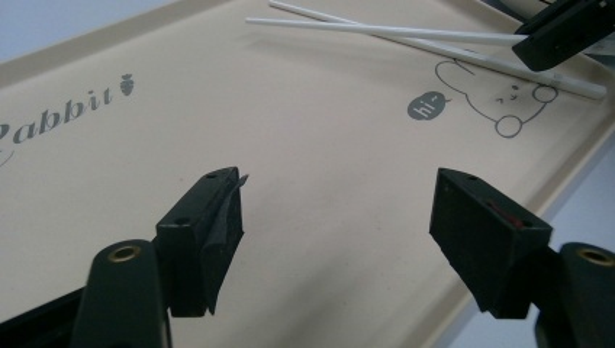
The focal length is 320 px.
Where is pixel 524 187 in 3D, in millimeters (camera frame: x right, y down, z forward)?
(119, 7, 172)

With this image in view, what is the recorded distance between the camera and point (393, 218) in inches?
6.28

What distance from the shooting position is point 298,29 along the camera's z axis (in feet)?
0.786

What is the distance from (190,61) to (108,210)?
0.377ft

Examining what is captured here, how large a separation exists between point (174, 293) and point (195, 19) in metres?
0.232

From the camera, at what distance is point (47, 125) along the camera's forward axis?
182mm

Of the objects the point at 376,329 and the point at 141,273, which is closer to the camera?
the point at 141,273

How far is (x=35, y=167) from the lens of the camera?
167mm

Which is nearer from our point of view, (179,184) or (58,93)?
(179,184)

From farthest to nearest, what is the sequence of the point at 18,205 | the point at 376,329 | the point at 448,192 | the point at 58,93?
the point at 58,93
the point at 18,205
the point at 376,329
the point at 448,192

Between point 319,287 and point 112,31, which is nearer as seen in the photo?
point 319,287

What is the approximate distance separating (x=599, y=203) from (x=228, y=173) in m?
0.200

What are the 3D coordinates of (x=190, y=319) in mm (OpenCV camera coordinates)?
(-49, 61, 131)

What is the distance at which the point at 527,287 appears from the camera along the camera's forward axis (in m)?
0.070

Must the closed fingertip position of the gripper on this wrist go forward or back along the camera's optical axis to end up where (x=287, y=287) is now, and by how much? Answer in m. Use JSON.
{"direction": "forward", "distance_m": 0.026}

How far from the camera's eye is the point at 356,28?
23.2 cm

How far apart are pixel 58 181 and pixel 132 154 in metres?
0.038

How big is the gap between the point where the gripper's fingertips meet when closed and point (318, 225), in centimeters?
4.6

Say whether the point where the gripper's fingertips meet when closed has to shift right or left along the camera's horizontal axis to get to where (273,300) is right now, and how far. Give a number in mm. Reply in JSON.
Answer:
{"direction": "left", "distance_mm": 25}

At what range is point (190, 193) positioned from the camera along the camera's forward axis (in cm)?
8.2

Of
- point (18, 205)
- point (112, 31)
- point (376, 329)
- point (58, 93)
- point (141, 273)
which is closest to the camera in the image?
point (141, 273)

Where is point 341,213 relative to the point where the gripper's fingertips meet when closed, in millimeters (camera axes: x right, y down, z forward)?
(7, 13, 46)

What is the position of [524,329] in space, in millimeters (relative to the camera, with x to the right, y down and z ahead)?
(93, 67, 134)

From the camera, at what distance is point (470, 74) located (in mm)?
219

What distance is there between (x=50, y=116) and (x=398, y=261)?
21.3 centimetres

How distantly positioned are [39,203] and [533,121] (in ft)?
0.932

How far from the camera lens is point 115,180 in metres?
0.165
